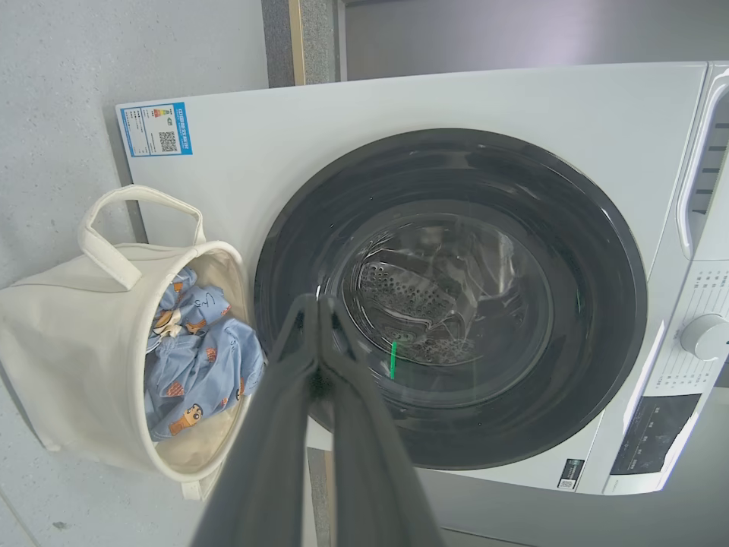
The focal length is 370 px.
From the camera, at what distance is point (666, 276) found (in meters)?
0.460

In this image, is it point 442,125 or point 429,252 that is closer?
point 442,125

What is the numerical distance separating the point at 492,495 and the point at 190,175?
1812 mm

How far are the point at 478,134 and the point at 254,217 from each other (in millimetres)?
293

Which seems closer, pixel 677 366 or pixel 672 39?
pixel 677 366

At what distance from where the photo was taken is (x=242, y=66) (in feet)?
2.438

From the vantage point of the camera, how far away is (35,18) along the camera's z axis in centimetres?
37.1

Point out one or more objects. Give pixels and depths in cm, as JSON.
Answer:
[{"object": "off-white basket", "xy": [64, 349], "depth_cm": 33.0}, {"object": "white washing machine", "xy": [421, 98], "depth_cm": 41.7}, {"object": "knob", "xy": [707, 336], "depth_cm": 47.8}]

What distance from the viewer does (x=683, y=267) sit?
45.3 centimetres

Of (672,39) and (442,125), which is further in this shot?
(672,39)

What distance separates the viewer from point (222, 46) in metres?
0.688

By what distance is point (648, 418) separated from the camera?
550mm

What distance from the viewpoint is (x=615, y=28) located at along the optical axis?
872 millimetres

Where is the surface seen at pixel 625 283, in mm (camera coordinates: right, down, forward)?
(287, 11, 438)

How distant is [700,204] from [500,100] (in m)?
0.244

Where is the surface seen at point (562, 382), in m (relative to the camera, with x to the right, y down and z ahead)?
(0.254, 0.141, 0.510)

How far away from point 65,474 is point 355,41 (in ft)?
3.554

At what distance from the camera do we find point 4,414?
1.221 feet
